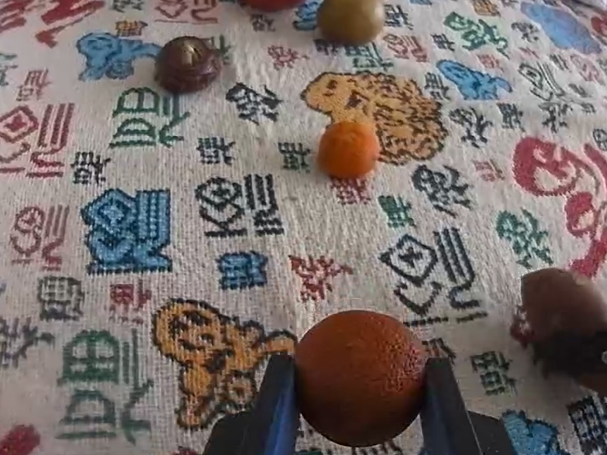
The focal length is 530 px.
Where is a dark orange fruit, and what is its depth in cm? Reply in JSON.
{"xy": [360, 377], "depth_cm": 11.2}
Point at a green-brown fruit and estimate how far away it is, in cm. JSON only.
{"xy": [352, 9], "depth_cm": 34.5}
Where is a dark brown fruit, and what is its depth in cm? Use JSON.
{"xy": [189, 62], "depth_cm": 29.0}
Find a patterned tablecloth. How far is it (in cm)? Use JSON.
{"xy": [534, 116], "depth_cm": 36.7}
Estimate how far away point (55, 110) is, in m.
0.271
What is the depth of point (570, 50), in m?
0.471
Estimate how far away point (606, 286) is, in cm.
28.6
